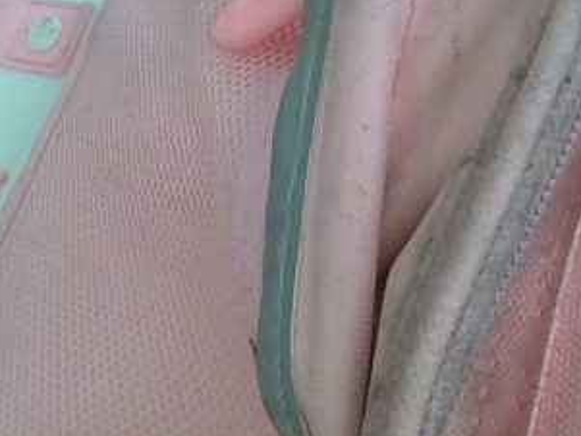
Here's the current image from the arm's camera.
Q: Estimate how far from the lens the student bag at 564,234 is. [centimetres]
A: 9.8 cm
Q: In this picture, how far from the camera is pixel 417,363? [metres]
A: 0.080 m
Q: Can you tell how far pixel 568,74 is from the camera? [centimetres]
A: 9.2 cm
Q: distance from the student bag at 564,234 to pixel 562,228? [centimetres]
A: 0.1 cm
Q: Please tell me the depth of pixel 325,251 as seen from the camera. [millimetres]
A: 100 mm
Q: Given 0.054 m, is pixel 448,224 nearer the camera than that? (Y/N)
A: N
